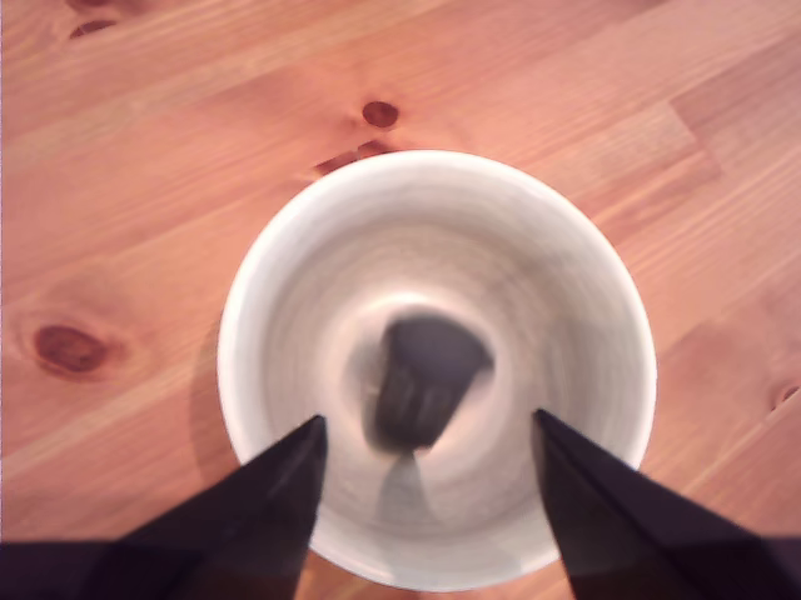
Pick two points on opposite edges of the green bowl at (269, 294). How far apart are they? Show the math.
Physical size ≈ 12.3 cm
Edges: (315, 552), (554, 191)
Size in pixels = √((554 - 315)² + (552 - 191)²) = 433 px
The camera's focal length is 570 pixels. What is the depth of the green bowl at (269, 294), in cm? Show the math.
Depth = focal length · physical size / size in pixels = 570 · 12.3 / 433 = 16.2 cm
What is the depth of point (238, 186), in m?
0.222
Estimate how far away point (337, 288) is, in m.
0.202
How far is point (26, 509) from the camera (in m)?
0.174
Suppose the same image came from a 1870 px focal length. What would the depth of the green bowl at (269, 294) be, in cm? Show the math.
Depth = focal length · physical size / size in pixels = 1870 · 12.3 / 433 = 53.1 cm
